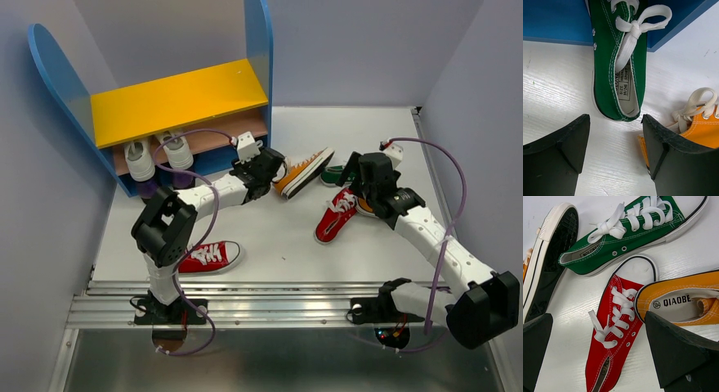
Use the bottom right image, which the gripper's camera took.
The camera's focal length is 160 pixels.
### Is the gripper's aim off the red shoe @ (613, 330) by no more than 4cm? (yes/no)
no

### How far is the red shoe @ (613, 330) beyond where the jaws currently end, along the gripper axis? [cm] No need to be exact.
around 3cm

